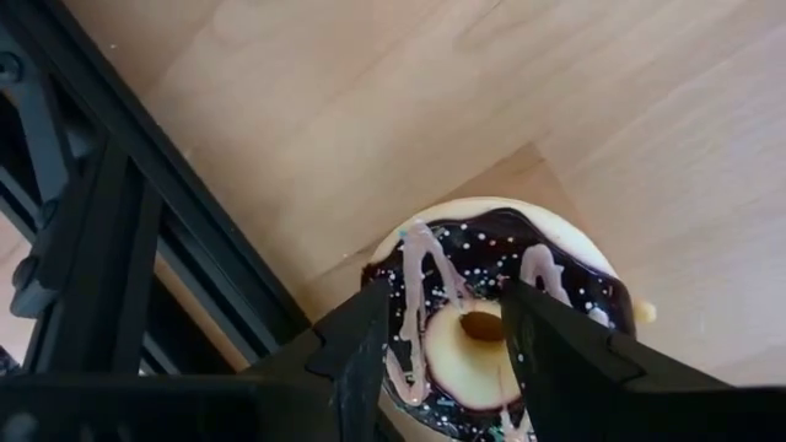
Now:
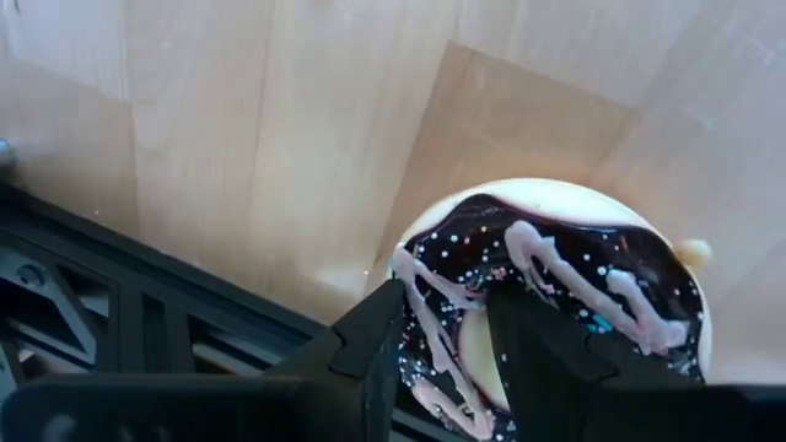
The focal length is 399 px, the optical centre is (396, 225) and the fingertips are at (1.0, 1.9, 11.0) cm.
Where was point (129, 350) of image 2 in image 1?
[100, 210]
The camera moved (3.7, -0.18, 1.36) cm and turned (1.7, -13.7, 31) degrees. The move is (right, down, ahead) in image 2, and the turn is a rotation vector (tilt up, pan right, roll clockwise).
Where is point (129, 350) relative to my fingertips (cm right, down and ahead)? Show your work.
Match in image 1: (100, 210)
Lens distortion: small
Without the rotation = (100, 210) rotated by (-1.7, 13.7, -31) degrees = (255, 335)
Disparity in x = 255 - 129 = 126 px
Pixels from centre = 255 - 396 = -141 px
Depth = (focal length × move right - pixels from centre × move ahead) / disparity = (399 × 3.7 - (-141) × 1.36) / 126 = (1476.3 - (-191.76)) / 126 = 1668.06 / 126 = 13.2 cm
Right of the camera = (x - centre x) × depth / focal length = (129 - 396) × 13.2 / 399 = -8.8 cm
Down from the camera = (y - centre y) × depth / focal length = (350 - 225) × 13.2 / 399 = 4.1 cm
From the fingertips = (right, down, depth) - fingertips = (-8.8, 4.1, 13.2) - (1.0, 1.9, 11.0) = (-9.8, 2.2, 2.2) cm
Is that point where the fingertips would close? no
